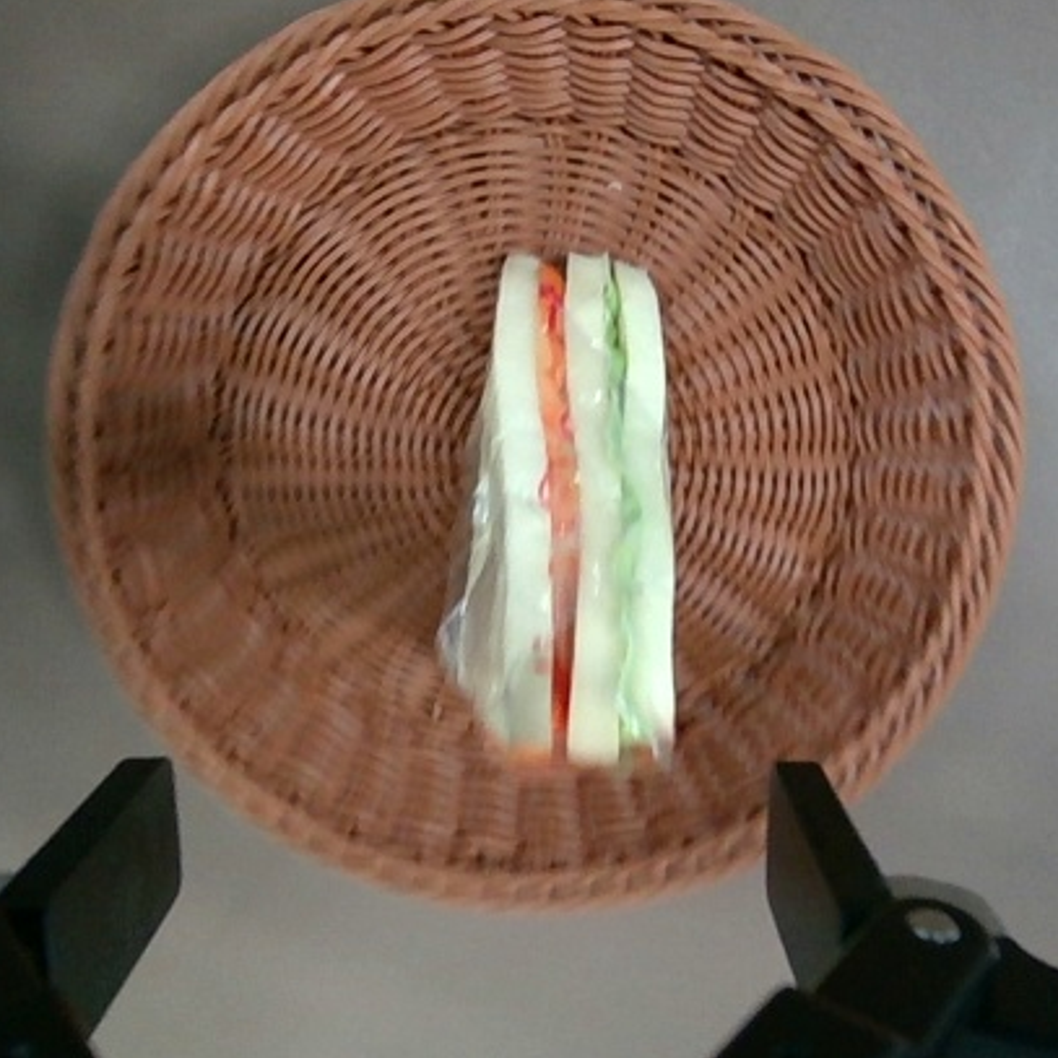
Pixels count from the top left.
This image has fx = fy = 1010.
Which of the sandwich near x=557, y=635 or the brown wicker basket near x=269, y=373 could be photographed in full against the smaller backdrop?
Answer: the sandwich
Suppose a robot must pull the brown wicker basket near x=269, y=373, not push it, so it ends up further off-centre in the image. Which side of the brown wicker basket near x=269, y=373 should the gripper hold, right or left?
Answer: left
